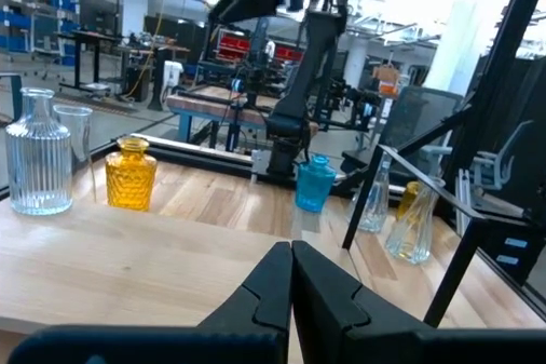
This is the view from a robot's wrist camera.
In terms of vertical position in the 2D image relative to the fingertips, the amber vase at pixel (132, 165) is further up.
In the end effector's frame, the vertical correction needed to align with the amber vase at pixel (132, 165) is 7.3cm down.
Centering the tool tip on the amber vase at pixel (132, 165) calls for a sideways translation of 19.8cm left.
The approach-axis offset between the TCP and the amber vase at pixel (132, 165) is 38.8cm.
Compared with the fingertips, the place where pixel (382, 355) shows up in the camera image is lower.
